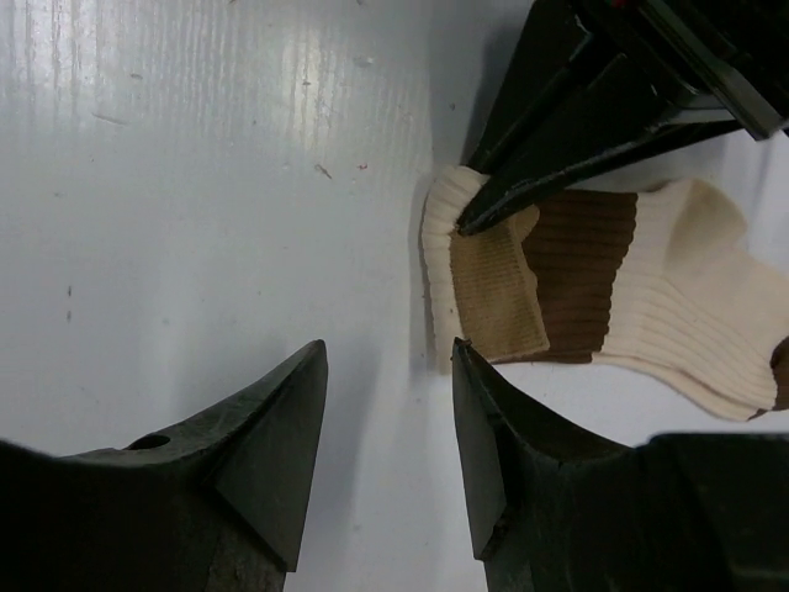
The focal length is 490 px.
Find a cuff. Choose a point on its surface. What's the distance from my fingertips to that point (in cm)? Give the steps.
Where the fingertips would meet: at (387, 353), depth ≈ 14.9 cm
Cuff: at (493, 290), depth ≈ 18.7 cm
Ahead = object depth - fingertip depth = 18.7 - 14.9 = 3.8 cm
Right of the fingertips ≈ 4.0 cm
Down from the fingertips ≈ -2.0 cm
Straight-line distance = sqrt(ahead^2 + right^2 + down^2) = sqrt(3.8^2 + 4.0^2 + (-2.0)^2) = 5.9 cm
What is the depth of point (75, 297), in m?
0.15
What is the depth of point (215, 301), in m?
0.17
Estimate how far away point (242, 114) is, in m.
0.16
